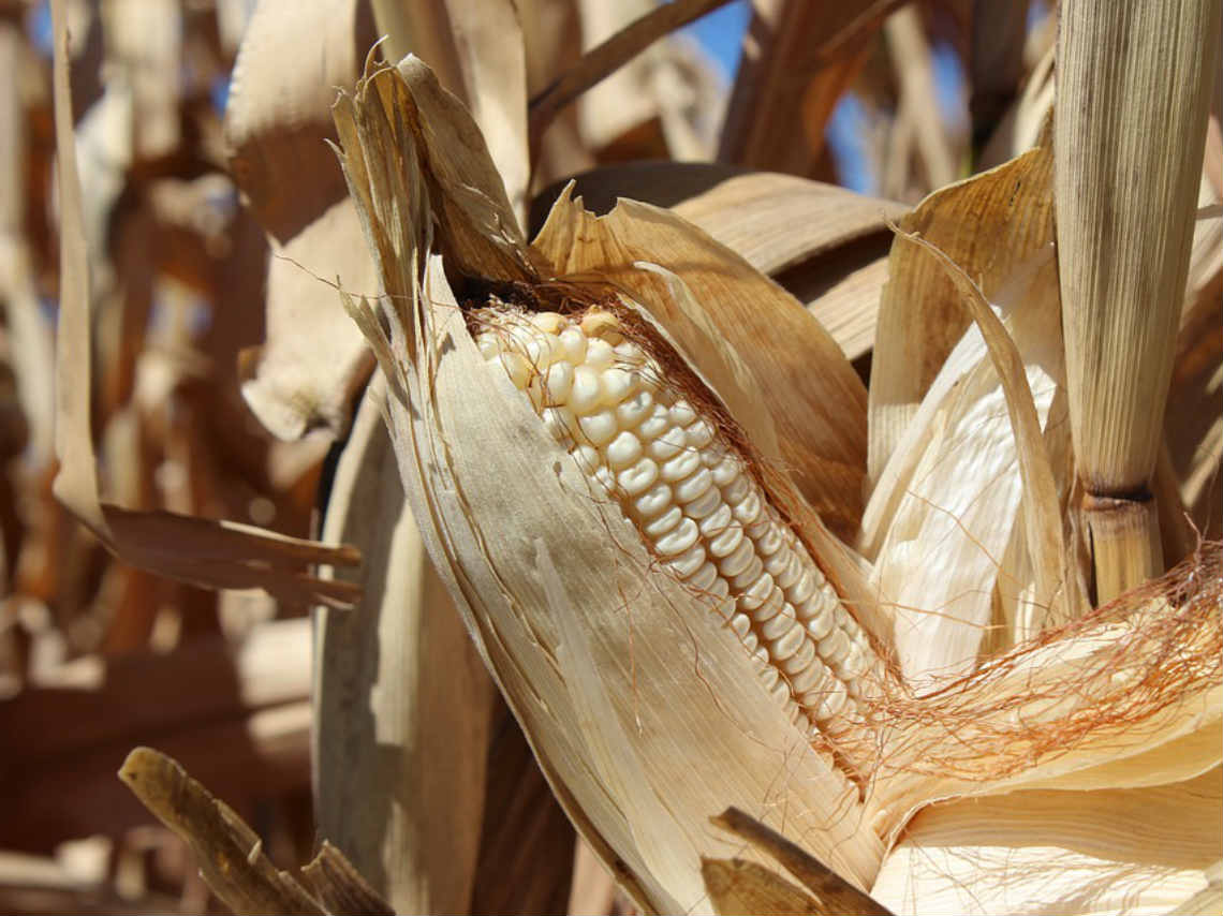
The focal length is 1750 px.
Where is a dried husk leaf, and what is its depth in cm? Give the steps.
Location: (971, 434)
Edge pixels: (949, 673), (1001, 166)
Size in pixels = √((1001 - 949)² + (673 - 166)²) = 510 px
Physical size ≈ 11.6 cm
Depth = focal length × physical size / size in pixels = 1750 × 11.6 / 510 = 39.8 cm
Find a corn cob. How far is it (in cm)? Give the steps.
Location: (684, 500)
Edge pixels: (495, 298), (857, 698)
Size in pixels = √((857 - 495)² + (698 - 298)²) = 539 px
Physical size ≈ 11.6 cm
Depth = focal length × physical size / size in pixels = 1750 × 11.6 / 539 = 37.7 cm
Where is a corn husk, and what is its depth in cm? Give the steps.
Location: (569, 566)
Edge pixels: (342, 102), (716, 854)
Size in pixels = √((716 - 342)² + (854 - 102)²) = 840 px
Physical size ≈ 17.3 cm
Depth = focal length × physical size / size in pixels = 1750 × 17.3 / 840 = 36.0 cm
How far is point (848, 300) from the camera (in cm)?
44.4
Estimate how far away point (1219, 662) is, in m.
0.354
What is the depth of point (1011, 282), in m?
0.401
